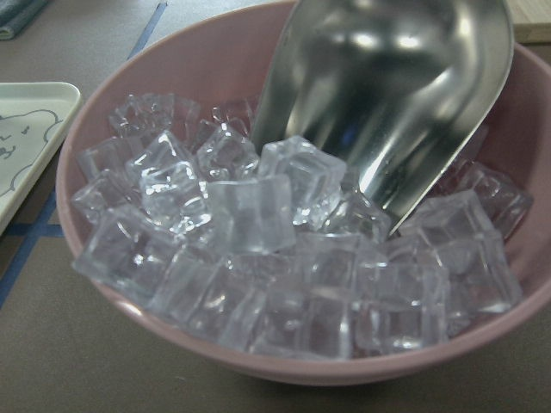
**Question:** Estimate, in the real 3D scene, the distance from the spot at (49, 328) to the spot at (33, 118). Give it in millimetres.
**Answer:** Roughly 201 mm.

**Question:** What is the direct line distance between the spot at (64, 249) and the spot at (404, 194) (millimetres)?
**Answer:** approx 201 mm

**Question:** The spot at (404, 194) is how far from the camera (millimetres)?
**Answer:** The camera is 180 mm from the spot at (404, 194).

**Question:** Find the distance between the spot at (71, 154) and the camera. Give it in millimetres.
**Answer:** I'd say 161 mm.

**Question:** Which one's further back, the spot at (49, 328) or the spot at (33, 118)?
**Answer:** It would be the spot at (33, 118).

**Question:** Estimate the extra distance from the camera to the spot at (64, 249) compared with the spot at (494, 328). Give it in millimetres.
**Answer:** By about 141 mm.

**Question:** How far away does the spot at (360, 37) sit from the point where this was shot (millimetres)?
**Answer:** That's 187 mm.

